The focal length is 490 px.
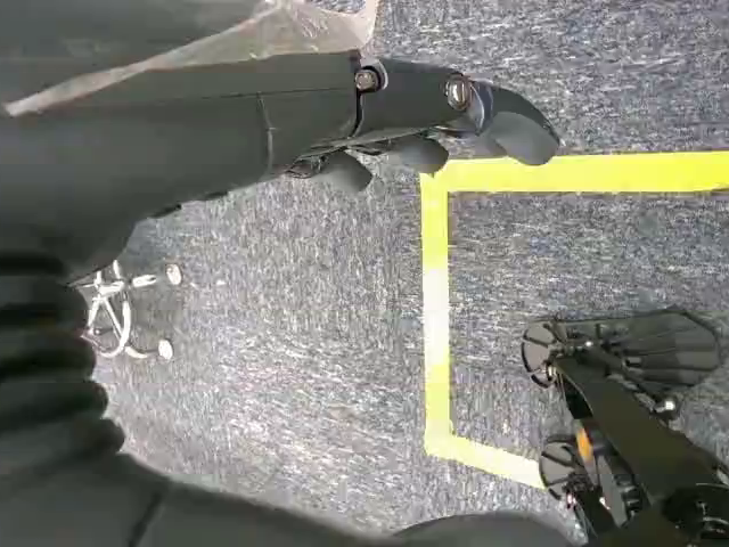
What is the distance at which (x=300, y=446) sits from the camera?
3.179 feet

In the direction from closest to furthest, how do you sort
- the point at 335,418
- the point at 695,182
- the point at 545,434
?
the point at 695,182 → the point at 545,434 → the point at 335,418

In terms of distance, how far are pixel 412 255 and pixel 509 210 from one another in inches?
6.63

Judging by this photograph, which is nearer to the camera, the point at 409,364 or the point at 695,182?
the point at 695,182

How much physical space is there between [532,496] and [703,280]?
0.395 meters

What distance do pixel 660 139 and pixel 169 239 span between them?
3.038ft

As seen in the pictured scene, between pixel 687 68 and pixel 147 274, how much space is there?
107.2 centimetres

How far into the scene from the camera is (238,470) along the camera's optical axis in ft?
3.639

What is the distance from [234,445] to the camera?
1.095 meters

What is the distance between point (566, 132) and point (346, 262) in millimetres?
396

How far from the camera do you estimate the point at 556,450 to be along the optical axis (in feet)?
2.081

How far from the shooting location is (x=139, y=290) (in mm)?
1170

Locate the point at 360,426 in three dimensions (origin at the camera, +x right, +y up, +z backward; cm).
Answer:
(-0.5, -27.0, -86.3)

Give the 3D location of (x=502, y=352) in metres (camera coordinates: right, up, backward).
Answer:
(0.195, -0.112, -0.671)

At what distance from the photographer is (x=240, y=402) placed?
1048 millimetres

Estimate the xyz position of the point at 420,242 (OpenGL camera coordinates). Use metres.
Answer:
(0.085, 0.046, -0.719)

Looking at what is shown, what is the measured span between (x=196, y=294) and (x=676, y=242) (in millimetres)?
884

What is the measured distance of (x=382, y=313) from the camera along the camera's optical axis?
78.5 centimetres

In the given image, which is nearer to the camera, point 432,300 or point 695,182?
point 695,182

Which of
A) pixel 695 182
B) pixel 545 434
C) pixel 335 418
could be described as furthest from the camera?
pixel 335 418

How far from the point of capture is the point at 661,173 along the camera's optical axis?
50.5 centimetres

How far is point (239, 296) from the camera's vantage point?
3.201ft
